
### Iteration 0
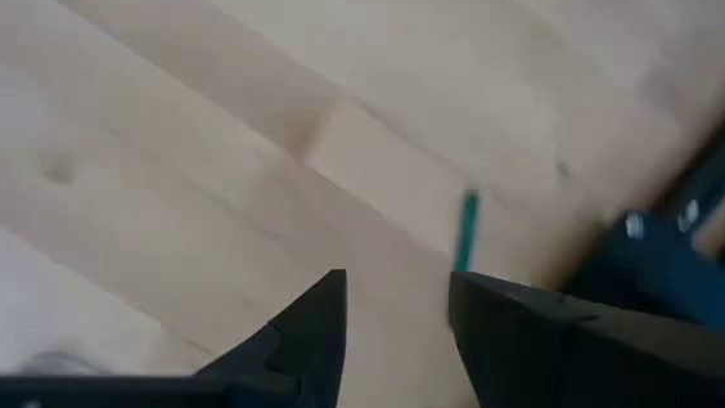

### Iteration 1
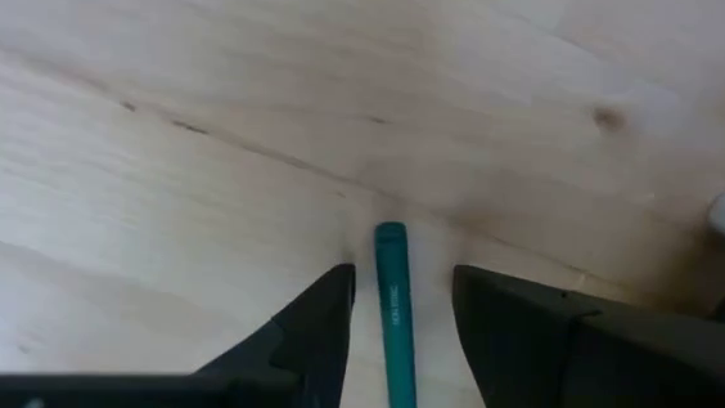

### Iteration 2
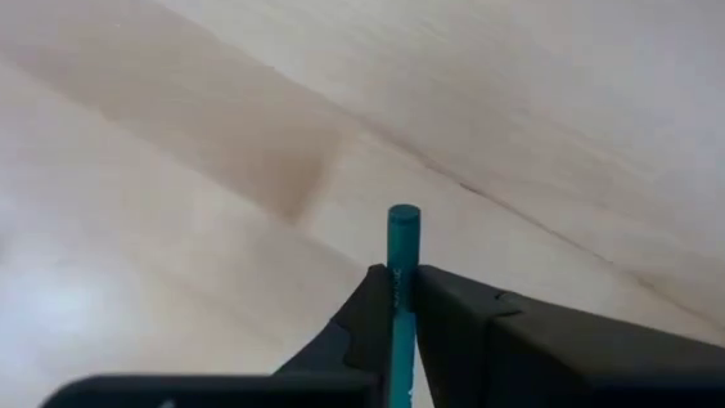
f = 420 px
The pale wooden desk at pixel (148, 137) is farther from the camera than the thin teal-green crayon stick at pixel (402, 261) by 5.9 centimeters.
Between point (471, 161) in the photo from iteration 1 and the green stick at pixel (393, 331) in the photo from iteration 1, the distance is 4.8 centimeters.
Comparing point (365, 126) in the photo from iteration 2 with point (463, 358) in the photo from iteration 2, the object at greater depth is point (365, 126) in the photo from iteration 2.
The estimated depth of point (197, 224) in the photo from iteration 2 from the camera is 16.5 centimeters.
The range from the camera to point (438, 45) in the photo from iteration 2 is 13.1 centimeters.
